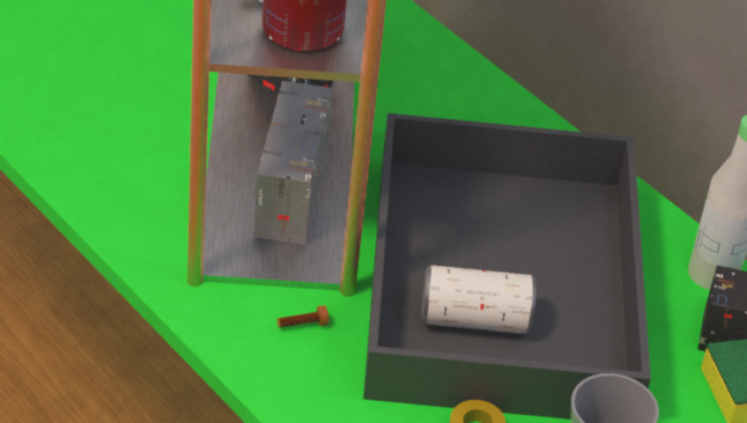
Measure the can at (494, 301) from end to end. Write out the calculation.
Actual size ≈ 12.4 cm
Edges: (423, 294), (534, 305)
Size in pixels = sqrt((534 - 423)^2 + (305 - 294)^2) = 112 px
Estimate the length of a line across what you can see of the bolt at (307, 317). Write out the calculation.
Actual size ≈ 5.6 cm
Edges: (278, 323), (327, 314)
Size in pixels = sqrt((327 - 278)^2 + (323 - 314)^2) = 50 px
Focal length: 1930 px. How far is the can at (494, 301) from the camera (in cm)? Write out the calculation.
Distance = focal length * actual size / size in pixels = 1930 * 12.4 / 112 = 213.7 cm
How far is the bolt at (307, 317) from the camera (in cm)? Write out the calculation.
Distance = focal length * actual size / size in pixels = 1930 * 5.6 / 50 = 216.2 cm
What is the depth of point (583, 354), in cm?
215.6
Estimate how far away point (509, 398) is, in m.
2.07
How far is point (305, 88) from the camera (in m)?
2.30
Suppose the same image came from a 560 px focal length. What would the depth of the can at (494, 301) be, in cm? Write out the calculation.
Distance = focal length * actual size / size in pixels = 560 * 12.4 / 112 = 62.0 cm
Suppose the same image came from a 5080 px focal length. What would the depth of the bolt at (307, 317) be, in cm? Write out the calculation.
Distance = focal length * actual size / size in pixels = 5080 * 5.6 / 50 = 569.0 cm
